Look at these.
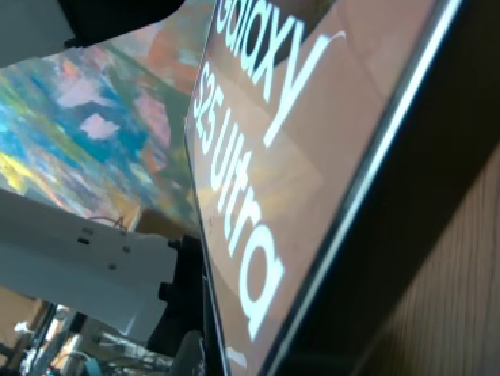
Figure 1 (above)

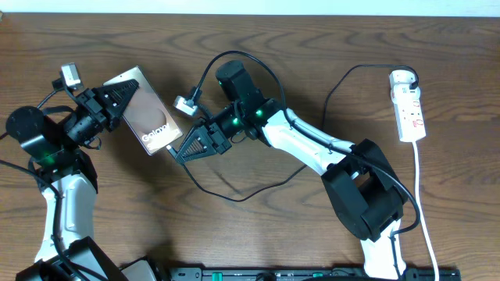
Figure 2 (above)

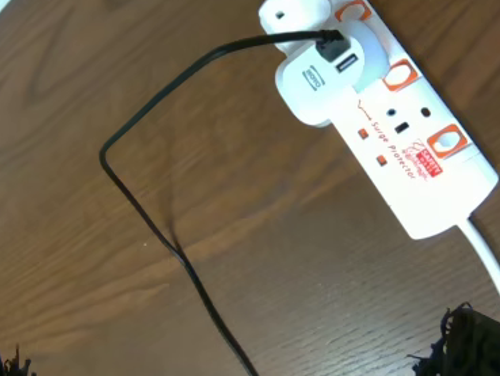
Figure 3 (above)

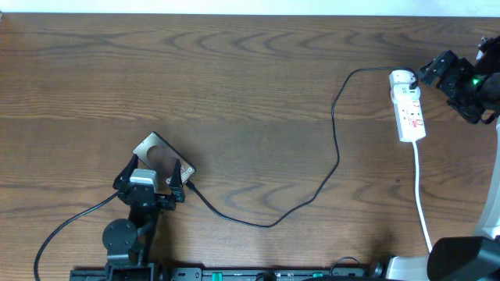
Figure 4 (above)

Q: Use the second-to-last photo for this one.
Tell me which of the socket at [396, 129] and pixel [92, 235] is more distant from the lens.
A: pixel [92, 235]
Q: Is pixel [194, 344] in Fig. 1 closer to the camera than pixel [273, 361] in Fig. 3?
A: yes
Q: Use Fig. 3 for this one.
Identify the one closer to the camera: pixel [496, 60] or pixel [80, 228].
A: pixel [496, 60]
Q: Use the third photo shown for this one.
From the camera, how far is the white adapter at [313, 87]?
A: approximately 292 mm
